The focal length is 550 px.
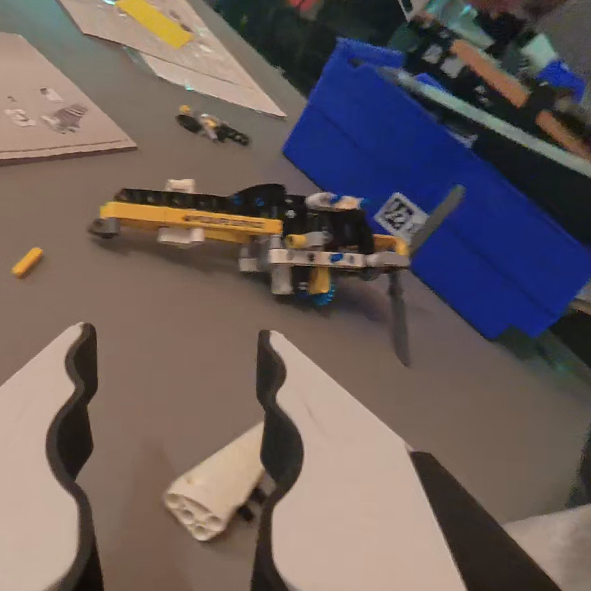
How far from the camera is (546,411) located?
1.661ft

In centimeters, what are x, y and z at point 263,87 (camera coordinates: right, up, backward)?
(-4.9, 23.2, -69.6)

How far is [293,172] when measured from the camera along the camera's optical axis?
21.85 inches

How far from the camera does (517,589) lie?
0.237ft

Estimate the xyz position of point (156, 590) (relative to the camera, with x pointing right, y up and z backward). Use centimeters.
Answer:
(-4.8, -10.1, -17.0)

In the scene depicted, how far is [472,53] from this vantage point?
1.772m

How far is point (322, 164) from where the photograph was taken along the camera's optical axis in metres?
0.558

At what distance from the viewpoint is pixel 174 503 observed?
0.194m

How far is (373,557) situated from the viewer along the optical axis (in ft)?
0.240

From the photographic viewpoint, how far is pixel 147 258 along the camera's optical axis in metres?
0.309

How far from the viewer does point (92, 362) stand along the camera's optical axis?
111 mm
